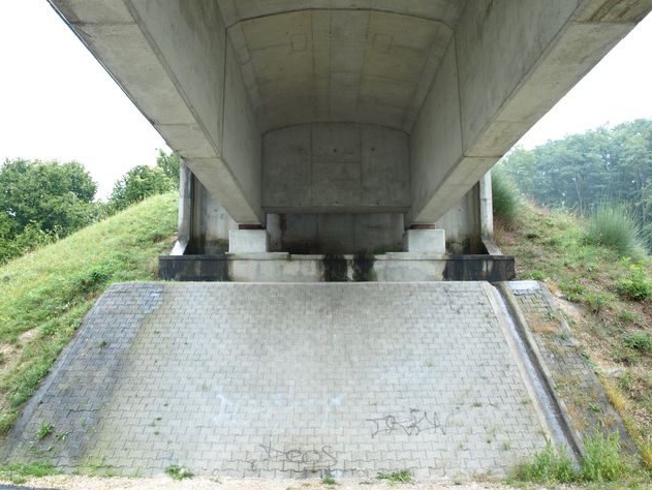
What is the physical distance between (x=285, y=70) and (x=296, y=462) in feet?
24.7

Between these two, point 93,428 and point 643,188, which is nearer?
point 93,428

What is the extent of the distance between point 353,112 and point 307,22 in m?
3.89

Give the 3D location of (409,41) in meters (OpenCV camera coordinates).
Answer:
(1.56, -3.78, 8.27)

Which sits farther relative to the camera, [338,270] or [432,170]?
[338,270]

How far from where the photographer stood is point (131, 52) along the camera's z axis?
15.7 feet

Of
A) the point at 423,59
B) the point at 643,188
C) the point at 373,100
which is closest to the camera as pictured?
the point at 423,59

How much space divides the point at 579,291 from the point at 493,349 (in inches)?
162

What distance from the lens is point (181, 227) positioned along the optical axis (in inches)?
565

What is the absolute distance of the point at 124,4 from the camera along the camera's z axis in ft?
13.6

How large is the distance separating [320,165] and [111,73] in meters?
7.45

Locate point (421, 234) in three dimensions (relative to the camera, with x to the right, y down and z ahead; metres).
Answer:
(2.78, -0.32, 13.04)

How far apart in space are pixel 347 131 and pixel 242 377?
22.8 ft

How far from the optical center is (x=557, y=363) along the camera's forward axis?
31.0 ft

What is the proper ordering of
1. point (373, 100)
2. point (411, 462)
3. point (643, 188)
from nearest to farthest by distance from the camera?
1. point (411, 462)
2. point (373, 100)
3. point (643, 188)

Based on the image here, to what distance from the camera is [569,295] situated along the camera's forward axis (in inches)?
466

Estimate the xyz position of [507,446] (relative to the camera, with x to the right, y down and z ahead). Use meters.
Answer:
(3.10, 3.42, 7.64)

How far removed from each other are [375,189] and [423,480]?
7.31 m

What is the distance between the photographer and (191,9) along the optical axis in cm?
593

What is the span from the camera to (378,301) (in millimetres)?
11228

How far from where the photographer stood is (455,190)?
31.2 feet

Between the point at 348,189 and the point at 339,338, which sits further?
the point at 348,189

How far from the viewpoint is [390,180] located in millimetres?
12240
